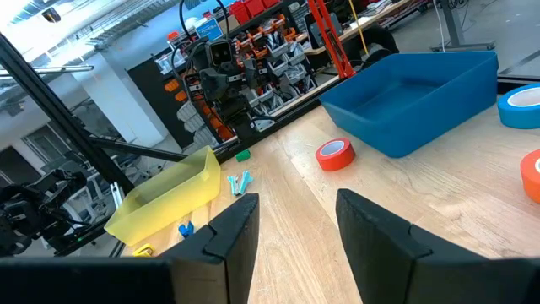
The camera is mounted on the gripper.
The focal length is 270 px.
If this image were split down the middle into two tiles, which tile would lack the blue tape roll at 520,100, left or right? left
Does nudging the orange tape roll at 334,155 on its left side, as the camera sees it, move it closer or farther, relative to the blue tape roll at 520,100? closer
To grab the orange tape roll at 334,155, should the gripper head left or right in the camera's view? right
If your eyes travel up the frame, which of the blue tape roll at 520,100 or the orange tape roll at 334,155 is the final one they meet? the blue tape roll
